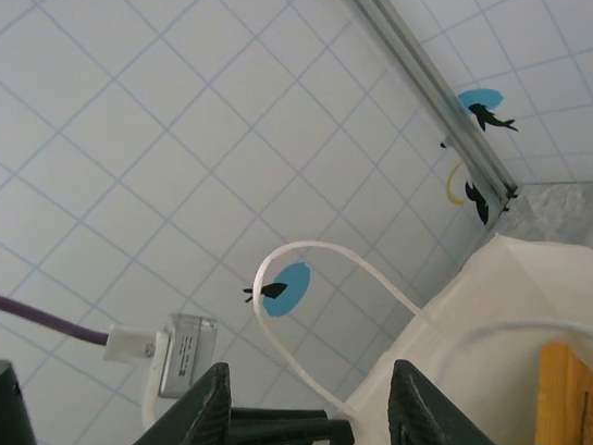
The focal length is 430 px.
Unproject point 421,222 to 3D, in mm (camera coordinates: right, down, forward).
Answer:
(200, 0, 678)

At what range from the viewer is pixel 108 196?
1.573 ft

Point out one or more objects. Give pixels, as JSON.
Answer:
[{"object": "string handle", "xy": [259, 285]}]

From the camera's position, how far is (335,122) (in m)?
0.60

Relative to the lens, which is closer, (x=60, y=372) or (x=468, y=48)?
(x=60, y=372)

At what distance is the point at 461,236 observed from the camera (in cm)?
71.8

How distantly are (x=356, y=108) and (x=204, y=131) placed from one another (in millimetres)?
225

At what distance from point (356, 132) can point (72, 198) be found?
0.38 metres

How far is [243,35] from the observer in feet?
1.76

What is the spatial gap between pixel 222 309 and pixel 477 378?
1.113ft

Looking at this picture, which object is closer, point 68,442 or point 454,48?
point 68,442

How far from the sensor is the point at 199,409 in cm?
7.1

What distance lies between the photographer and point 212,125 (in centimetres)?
52.6

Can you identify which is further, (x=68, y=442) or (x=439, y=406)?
(x=68, y=442)

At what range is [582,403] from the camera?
26.9 cm

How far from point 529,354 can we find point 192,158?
404 mm

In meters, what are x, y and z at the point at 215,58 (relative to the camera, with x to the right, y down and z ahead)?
(-0.098, -0.201, 0.523)

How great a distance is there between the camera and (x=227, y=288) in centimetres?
54.5
